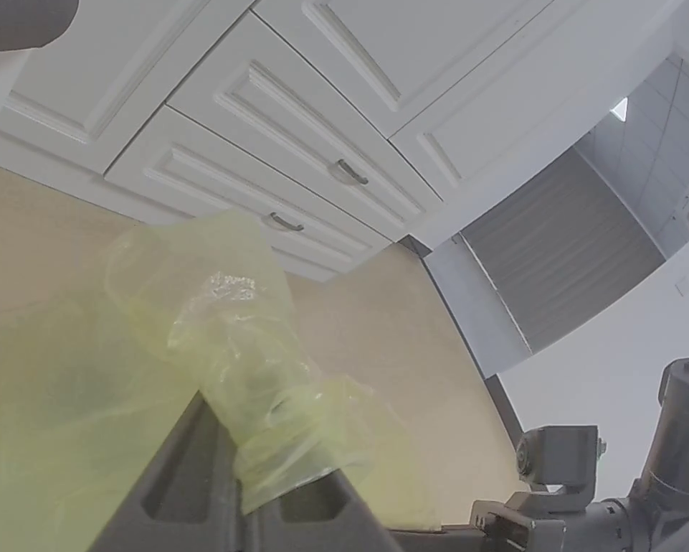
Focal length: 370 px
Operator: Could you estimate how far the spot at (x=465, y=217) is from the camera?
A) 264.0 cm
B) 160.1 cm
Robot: A)
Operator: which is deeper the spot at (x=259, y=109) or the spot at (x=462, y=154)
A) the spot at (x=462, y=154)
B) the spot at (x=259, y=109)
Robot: A)
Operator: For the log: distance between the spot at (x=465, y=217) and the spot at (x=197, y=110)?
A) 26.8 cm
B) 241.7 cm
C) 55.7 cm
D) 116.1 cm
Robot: B)
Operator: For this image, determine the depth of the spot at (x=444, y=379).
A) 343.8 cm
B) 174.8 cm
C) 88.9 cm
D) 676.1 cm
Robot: B)
